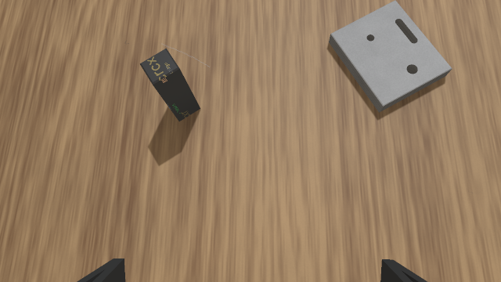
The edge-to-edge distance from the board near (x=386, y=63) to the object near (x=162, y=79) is 10.1 centimetres.
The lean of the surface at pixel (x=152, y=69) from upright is 90°.
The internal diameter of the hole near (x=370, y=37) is 0.5 centimetres.
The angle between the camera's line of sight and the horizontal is 71°.
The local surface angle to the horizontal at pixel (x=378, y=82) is 0°.
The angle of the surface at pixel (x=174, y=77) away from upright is 0°.
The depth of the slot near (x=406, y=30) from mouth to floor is 0.7 centimetres.
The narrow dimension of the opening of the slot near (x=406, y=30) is 0.5 centimetres.
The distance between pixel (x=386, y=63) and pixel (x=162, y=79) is 14.3 centimetres.
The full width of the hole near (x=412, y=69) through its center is 0.7 centimetres.
